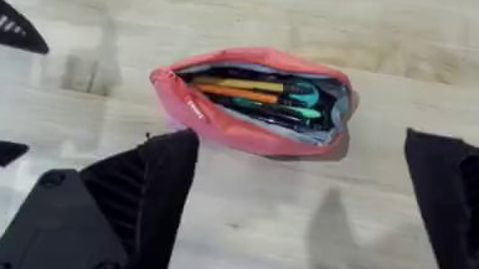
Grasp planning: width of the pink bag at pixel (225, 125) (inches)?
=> Just about 4.3 inches.
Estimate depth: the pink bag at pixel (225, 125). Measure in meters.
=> Approximately 0.468 meters.
